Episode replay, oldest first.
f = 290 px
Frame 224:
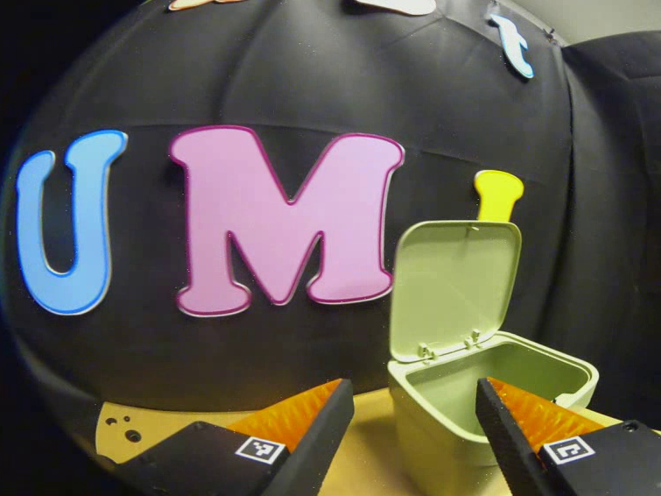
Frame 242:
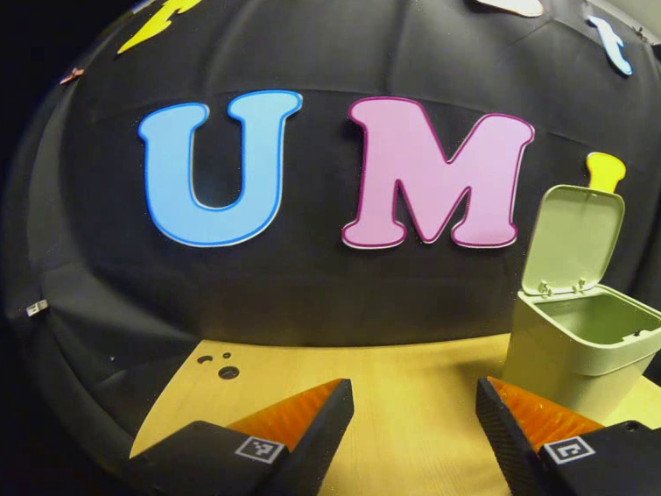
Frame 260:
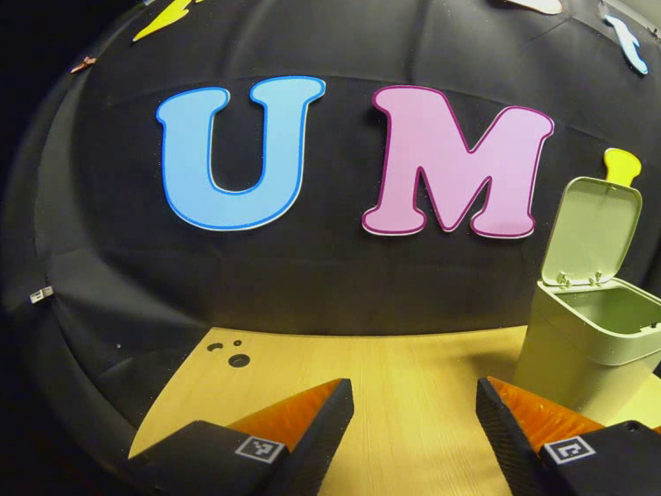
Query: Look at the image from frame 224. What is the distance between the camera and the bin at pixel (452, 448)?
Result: About 18.3 cm.
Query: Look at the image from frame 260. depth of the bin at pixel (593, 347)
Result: About 18.7 cm.
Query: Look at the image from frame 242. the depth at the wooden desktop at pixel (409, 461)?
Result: About 31.4 cm.
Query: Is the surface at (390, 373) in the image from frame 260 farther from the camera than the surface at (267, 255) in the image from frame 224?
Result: Yes.
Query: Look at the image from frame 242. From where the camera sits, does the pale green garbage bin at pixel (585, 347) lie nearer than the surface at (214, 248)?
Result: Yes.
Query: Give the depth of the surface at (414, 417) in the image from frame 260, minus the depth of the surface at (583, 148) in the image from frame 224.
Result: -20.1 cm.
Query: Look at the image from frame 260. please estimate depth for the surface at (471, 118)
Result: About 41.5 cm.
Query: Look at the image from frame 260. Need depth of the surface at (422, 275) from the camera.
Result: About 54.9 cm.
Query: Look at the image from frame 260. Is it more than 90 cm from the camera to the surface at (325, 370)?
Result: No.
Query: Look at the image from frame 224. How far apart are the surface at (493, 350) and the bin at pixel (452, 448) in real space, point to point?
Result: About 22.0 cm.
